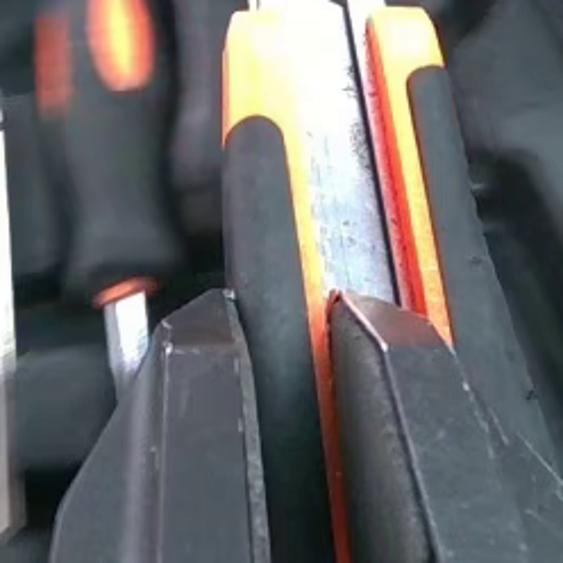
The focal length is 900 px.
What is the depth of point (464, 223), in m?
0.110
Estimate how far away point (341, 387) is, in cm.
9.0
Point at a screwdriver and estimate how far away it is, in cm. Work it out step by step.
Pixel: (103, 57)
Opposite edges: (58, 175), (165, 170)
Apparent size = sqrt((165 - 58)^2 + (175 - 170)^2) = 107 px
Real size ≈ 2.1 cm
Distance = focal length * real size / apparent size = 900 * 2.1 / 107 = 17.7 cm
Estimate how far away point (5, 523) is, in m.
0.137
